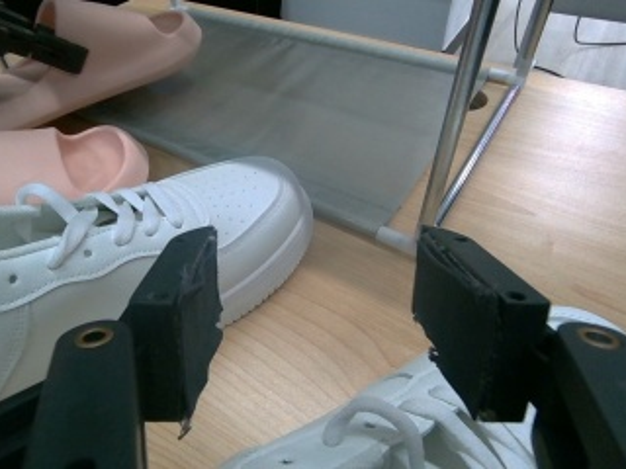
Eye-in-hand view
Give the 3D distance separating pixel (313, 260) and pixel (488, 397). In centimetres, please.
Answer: About 21.5 centimetres.
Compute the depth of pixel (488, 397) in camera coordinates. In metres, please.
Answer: About 0.076 metres.
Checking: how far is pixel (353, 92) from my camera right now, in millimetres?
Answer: About 429 millimetres.
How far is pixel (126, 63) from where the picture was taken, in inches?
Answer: About 14.6 inches.
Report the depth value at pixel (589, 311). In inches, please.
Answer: About 10.3 inches.
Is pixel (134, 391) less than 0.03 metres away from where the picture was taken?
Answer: No.
